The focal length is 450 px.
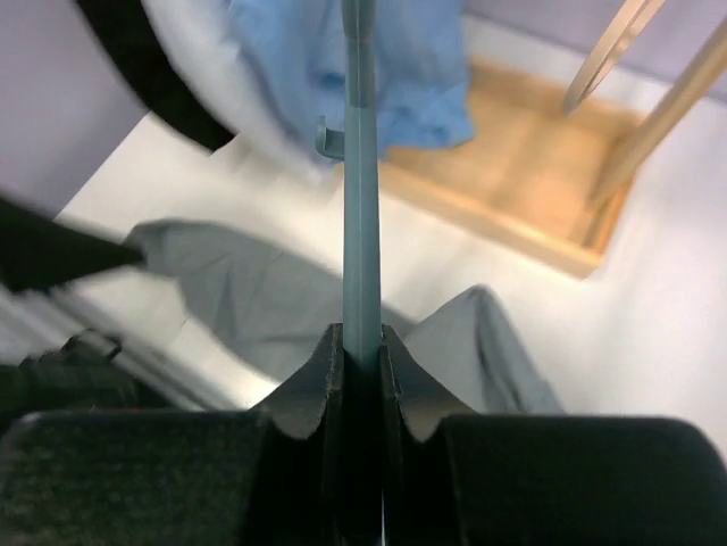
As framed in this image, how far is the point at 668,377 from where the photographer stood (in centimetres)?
52.1

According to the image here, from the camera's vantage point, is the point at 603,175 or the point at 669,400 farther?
the point at 603,175

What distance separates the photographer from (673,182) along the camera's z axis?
1.994ft

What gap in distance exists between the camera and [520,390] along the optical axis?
0.403m

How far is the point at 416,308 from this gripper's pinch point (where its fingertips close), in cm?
42.9

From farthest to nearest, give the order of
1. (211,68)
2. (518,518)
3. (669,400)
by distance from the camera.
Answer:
(669,400) → (211,68) → (518,518)

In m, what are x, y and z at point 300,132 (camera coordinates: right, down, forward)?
(-0.069, -0.148, 0.453)

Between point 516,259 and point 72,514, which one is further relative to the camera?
point 516,259

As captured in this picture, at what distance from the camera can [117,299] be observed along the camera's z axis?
0.613 meters

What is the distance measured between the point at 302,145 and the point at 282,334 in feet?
0.773

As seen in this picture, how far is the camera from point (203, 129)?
52.8cm

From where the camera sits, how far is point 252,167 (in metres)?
0.670

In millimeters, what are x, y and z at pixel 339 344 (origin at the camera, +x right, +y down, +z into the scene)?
(-8, 18, 123)

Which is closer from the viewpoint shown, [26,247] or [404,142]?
[26,247]

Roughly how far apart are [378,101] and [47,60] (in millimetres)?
445

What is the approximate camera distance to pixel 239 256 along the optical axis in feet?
1.990

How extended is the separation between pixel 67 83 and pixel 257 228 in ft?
1.104

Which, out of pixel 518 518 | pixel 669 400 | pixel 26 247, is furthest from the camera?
pixel 669 400

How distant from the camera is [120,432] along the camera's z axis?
33 mm

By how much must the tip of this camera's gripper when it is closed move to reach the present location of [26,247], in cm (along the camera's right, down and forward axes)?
(-17.5, -3.5, 7.9)

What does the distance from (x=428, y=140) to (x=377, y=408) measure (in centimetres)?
58.3

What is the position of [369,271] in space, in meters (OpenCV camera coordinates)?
(0.000, -0.002, 0.121)

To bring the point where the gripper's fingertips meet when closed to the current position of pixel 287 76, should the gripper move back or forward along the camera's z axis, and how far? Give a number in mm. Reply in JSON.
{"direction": "forward", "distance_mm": 210}

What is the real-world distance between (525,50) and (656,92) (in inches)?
8.10

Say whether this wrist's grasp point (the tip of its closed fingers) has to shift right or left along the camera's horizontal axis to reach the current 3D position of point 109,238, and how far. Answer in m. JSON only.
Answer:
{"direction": "left", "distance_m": 0.140}

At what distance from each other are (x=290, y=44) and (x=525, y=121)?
1.443ft

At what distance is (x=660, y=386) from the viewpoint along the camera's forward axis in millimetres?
518
